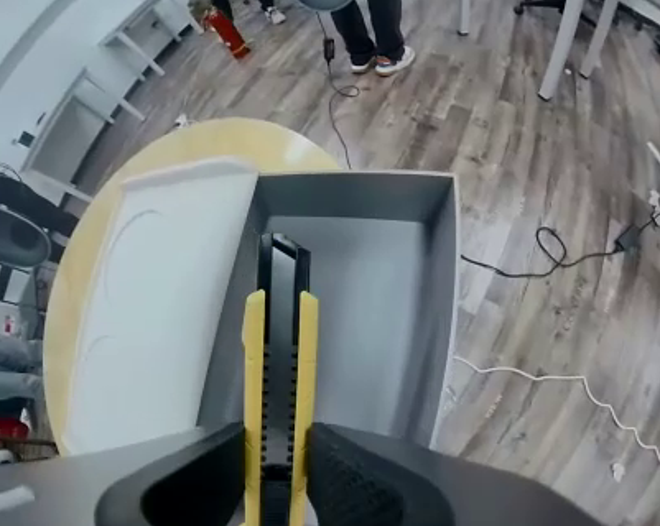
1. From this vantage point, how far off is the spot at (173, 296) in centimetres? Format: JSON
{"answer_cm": 12.8}
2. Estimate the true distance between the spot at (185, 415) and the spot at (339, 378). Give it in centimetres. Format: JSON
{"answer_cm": 10.1}
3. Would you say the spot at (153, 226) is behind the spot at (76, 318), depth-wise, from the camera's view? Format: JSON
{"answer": false}
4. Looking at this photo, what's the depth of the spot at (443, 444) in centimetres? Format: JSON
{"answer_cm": 62.1}
